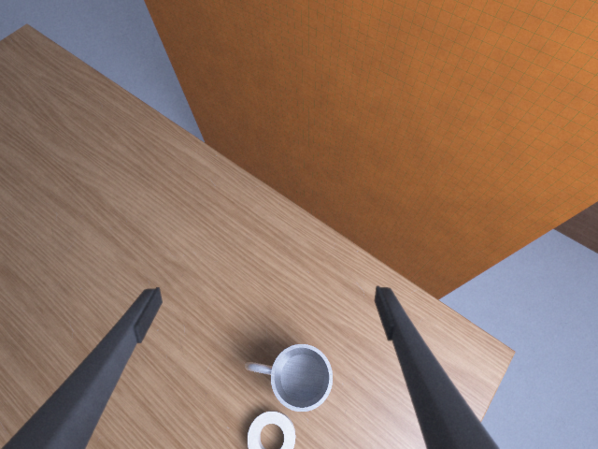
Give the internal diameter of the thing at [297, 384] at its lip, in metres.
approx. 0.063m
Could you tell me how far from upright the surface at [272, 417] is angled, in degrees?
approx. 89 deg
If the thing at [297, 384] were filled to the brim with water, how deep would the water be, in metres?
approx. 0.073m
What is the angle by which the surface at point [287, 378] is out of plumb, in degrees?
approx. 90 deg
